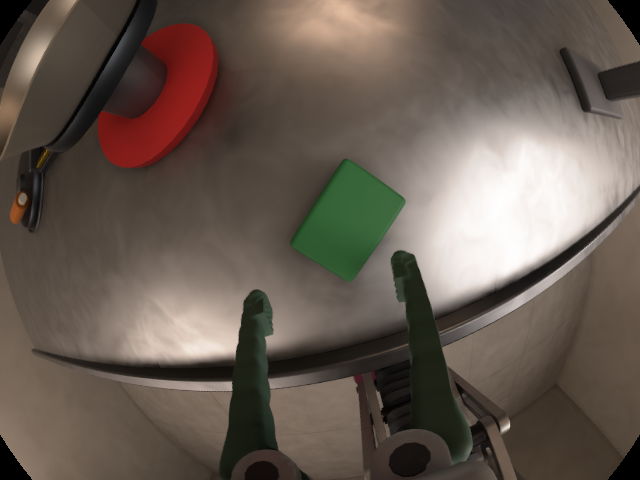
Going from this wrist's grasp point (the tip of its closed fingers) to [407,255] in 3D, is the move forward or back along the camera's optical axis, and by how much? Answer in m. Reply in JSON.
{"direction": "back", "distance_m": 0.020}

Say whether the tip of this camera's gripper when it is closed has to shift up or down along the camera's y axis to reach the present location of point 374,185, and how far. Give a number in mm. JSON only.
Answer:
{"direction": "up", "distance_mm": 72}

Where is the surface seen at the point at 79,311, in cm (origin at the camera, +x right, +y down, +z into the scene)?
(-42.6, 12.7, 22.0)

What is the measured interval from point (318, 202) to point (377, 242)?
0.165 ft

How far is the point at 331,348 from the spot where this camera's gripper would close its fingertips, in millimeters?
86

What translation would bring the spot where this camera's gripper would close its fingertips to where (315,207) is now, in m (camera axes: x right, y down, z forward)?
(-0.010, -0.057, -0.017)

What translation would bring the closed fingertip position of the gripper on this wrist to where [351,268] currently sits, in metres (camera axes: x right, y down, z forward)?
(0.015, -0.014, -0.009)

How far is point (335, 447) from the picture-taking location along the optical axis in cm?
133.7

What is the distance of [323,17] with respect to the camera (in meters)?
0.145

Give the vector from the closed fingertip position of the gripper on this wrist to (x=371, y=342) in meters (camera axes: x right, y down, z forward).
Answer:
(0.044, 0.067, 0.034)

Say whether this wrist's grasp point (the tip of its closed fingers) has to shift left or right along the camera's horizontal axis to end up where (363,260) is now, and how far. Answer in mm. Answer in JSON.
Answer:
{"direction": "right", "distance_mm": 24}

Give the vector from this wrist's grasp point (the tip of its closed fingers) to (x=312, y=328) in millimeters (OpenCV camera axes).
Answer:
(-15, 51, 37)

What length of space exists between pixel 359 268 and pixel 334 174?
6.9 cm

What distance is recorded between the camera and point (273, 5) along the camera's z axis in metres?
0.141

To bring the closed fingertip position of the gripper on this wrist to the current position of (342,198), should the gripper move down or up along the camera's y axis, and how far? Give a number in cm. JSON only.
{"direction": "up", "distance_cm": 6.3}

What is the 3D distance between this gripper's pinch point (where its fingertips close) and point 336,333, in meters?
0.069

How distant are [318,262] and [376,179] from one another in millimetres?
71

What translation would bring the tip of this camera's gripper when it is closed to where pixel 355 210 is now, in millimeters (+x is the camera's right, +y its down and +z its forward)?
(17, -55, -17)

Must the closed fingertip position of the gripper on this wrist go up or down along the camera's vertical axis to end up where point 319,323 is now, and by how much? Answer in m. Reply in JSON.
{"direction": "down", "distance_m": 0.045}

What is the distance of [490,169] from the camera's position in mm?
173
